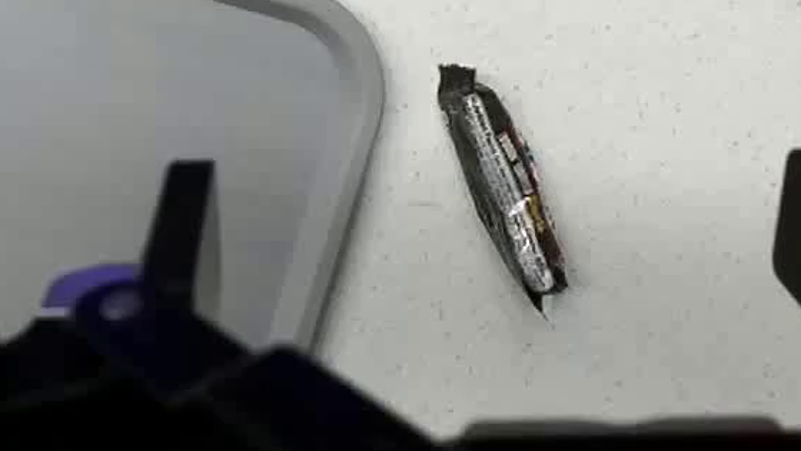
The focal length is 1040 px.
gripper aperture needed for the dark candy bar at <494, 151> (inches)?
1.4
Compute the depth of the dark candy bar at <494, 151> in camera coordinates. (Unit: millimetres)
522
